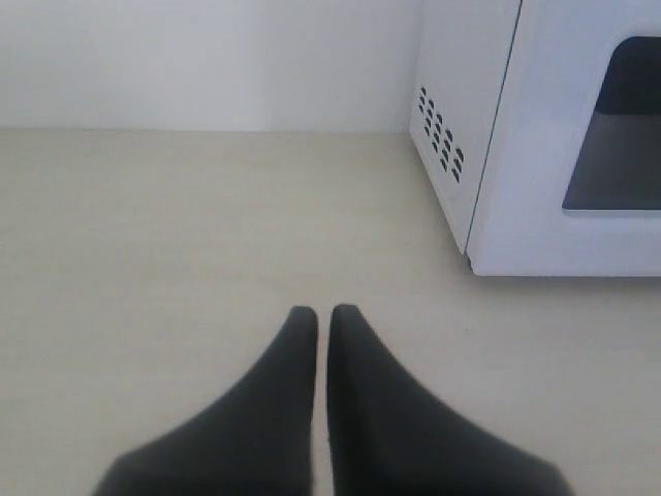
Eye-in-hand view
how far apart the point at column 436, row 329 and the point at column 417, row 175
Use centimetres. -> around 25.0cm
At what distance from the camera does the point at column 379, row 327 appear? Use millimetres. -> around 383mm
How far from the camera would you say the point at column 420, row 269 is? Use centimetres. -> around 44.5cm
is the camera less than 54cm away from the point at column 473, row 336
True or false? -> true
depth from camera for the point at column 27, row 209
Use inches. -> around 20.1in
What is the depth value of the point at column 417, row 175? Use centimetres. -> around 59.2cm
